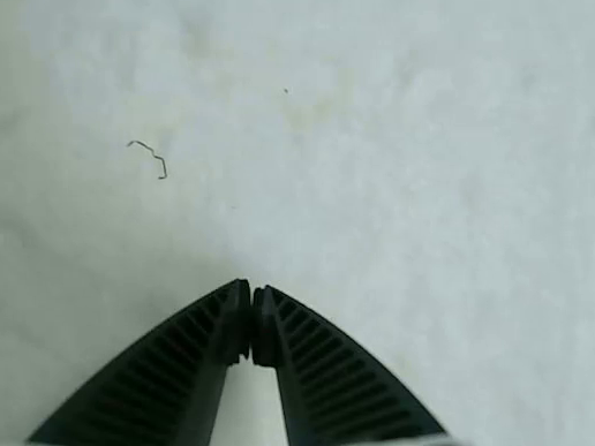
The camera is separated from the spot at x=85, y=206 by 14 centimeters.
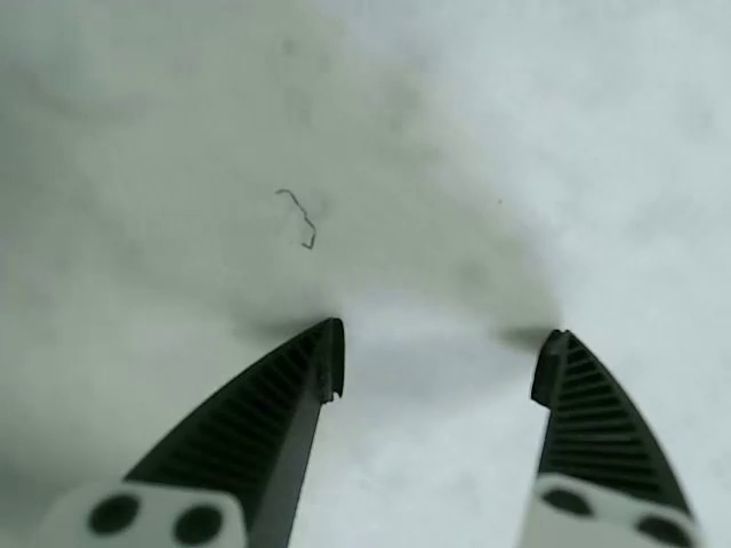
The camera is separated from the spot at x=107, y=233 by 11 centimeters.
